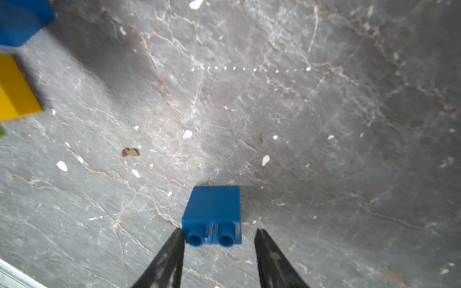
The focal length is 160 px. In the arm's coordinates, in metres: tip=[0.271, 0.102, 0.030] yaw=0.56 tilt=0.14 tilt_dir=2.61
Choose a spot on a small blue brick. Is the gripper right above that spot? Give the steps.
Small blue brick: at (212, 207)
Where the gripper would land: (222, 236)
Error right in the picture ≈ -0.007 m
Error up in the picture ≈ 0.016 m
Picture right, in the arm's axes = (cos(yaw), sin(yaw)) = (cos(0.56), sin(0.56)) = (0.847, 0.531)
Picture up, in the arm's axes = (-sin(yaw), cos(yaw)) = (-0.531, 0.847)
Move = error right × picture right + error up × picture up = -0.007 × (0.847, 0.531) + 0.016 × (-0.531, 0.847) = (-0.014, 0.010) m
Goal = tip + move = (0.271, 0.102) + (-0.014, 0.010) = (0.257, 0.112) m
Length of the move = √((-0.014)² + 0.010²) = 0.017 m
Lined up (within 0.02 m)? 0.017 < 0.02, so yes
